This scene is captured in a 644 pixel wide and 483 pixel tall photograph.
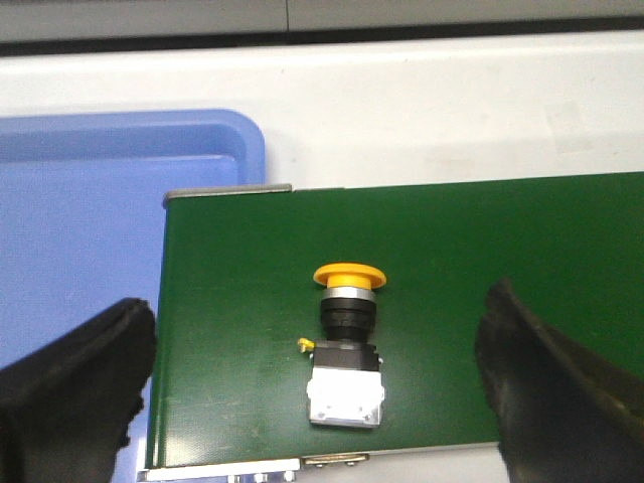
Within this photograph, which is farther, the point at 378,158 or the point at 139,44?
the point at 139,44

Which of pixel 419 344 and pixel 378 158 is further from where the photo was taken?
pixel 378 158

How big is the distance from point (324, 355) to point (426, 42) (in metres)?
0.319

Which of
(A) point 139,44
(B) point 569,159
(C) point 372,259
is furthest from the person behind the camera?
(A) point 139,44

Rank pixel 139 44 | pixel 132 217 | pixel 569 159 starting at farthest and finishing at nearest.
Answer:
pixel 139 44 > pixel 569 159 > pixel 132 217

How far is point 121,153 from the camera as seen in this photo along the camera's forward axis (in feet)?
1.262

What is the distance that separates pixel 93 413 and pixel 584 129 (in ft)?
1.387

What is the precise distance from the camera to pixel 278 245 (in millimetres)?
288

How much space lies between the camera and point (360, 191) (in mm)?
303

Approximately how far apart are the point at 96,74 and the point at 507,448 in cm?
44.0

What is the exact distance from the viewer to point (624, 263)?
0.922 ft

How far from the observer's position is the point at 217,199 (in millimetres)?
300

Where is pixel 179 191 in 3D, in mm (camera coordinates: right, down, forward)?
(-88, -17, 302)

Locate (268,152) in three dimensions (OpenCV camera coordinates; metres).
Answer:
(-0.044, -0.054, 0.397)

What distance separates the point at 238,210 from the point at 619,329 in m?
0.221

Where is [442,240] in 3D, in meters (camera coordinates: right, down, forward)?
(0.070, 0.013, 0.288)

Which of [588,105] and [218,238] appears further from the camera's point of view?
[588,105]

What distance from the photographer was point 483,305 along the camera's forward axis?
0.272 m

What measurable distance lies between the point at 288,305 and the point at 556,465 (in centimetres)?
20.1

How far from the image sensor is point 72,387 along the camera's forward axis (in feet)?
0.249

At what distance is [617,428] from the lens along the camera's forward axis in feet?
0.212

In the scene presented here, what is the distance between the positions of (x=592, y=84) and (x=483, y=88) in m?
0.092

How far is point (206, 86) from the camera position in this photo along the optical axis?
427 millimetres
